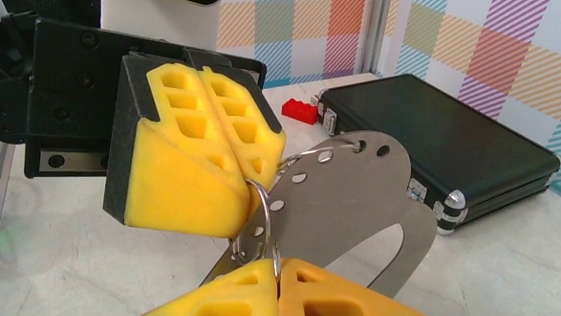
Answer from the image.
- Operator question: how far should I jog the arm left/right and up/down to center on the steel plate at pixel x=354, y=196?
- To point right at the steel plate at pixel x=354, y=196, I need to shift 0.02 m right and 0.01 m up.
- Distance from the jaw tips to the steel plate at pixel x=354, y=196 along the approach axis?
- The fingertips would draw even with the steel plate at pixel x=354, y=196 after a forward move of 0.03 m.
